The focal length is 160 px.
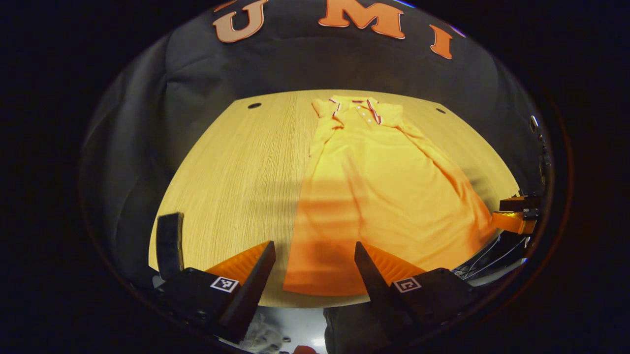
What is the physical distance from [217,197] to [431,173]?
15.97 inches

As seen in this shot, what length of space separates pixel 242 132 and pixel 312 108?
0.234 metres

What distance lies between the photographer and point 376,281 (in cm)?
7.8

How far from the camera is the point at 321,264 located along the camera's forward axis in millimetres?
167

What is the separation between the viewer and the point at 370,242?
0.595 feet

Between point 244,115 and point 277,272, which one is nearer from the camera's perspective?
point 277,272

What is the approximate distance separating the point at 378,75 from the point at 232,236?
82.3cm

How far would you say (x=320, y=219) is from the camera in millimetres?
209

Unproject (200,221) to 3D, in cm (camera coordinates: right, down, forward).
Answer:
(-19.2, 8.0, 20.6)

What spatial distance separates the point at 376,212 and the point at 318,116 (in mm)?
330

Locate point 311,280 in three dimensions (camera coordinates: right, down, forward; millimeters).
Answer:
(-3, 137, 154)

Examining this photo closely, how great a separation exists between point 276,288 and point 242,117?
0.519 meters

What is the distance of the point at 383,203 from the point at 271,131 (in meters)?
0.309

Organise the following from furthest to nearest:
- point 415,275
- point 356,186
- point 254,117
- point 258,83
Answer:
point 258,83, point 254,117, point 356,186, point 415,275

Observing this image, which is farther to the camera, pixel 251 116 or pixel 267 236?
pixel 251 116

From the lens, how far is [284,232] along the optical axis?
20.0 cm

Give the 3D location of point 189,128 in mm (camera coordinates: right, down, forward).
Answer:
(-575, -273, 515)

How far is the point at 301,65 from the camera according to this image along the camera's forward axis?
489 mm

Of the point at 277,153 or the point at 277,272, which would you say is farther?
the point at 277,153

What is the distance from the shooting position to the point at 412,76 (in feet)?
1.594

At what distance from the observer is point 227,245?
0.185 metres

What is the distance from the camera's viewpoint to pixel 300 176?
0.862 ft

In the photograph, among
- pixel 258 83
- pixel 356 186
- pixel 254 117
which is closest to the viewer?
pixel 356 186
